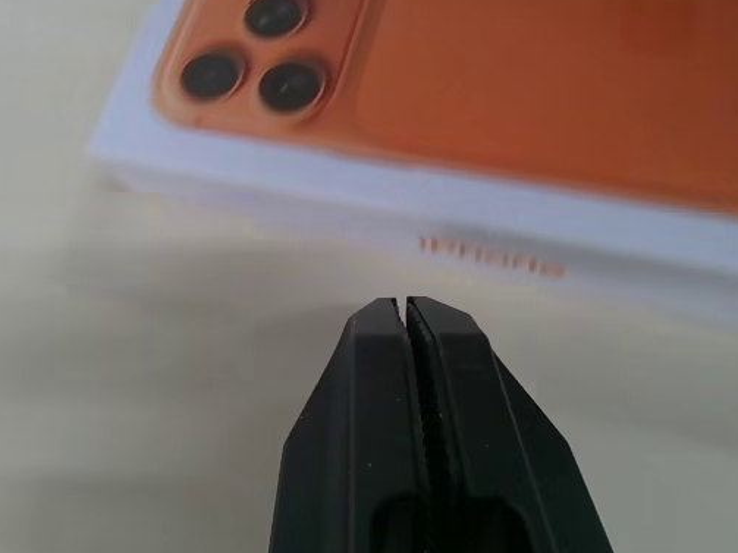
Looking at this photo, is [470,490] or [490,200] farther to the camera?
[490,200]

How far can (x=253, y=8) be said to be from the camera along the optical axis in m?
0.130

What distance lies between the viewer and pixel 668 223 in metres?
0.109

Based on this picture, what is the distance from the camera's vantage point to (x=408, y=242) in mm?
130

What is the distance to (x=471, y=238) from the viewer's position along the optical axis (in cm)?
11.9

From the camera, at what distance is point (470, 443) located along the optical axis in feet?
0.205

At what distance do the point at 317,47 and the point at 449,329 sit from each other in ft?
0.254

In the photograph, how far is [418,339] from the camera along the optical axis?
3.16 inches

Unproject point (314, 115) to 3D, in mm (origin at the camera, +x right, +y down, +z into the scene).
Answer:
(-12, -34, 122)

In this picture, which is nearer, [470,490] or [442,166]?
[470,490]

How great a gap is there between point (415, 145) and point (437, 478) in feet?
0.240

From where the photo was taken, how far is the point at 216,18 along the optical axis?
13.1 centimetres

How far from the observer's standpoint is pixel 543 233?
0.367 feet

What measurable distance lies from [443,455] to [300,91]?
0.088 m

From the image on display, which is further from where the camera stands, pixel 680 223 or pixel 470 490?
pixel 680 223

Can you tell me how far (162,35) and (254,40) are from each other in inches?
0.94

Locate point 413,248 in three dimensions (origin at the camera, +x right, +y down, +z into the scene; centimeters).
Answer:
(1.0, -0.6, 13.2)

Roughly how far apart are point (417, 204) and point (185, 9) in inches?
2.92

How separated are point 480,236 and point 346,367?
55mm

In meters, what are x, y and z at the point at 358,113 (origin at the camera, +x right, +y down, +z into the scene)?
(-0.002, -0.034, 0.121)

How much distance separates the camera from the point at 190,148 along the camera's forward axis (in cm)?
12.6
